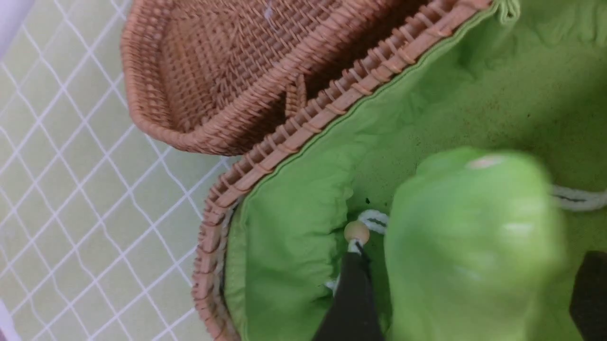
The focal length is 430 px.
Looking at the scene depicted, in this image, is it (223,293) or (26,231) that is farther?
(26,231)

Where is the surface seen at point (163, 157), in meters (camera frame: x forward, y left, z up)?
(0.345, 0.115, 0.015)

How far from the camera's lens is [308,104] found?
15.8 centimetres

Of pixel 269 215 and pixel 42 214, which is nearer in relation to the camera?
pixel 269 215

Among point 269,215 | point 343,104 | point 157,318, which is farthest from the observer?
point 157,318

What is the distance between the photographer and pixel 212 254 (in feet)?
0.605

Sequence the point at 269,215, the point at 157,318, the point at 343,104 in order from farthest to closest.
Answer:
1. the point at 157,318
2. the point at 269,215
3. the point at 343,104

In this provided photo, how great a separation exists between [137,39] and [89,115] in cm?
14.4

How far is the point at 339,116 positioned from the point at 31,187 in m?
0.377

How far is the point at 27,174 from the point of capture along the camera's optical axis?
41.2cm

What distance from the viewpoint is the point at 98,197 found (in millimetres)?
376

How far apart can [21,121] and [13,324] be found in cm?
20.4

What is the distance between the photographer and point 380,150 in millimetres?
233

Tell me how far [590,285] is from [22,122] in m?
0.465

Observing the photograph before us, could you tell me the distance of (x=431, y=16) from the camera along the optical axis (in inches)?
5.58

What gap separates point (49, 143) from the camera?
0.397 metres

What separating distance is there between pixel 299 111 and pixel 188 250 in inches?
8.51

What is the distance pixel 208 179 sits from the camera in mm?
327

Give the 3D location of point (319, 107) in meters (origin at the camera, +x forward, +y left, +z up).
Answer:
(0.155, -0.005, 0.025)

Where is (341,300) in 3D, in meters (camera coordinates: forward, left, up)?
(0.091, -0.007, -0.027)

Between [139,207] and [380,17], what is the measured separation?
0.881 ft

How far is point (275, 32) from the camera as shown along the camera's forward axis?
0.710 feet
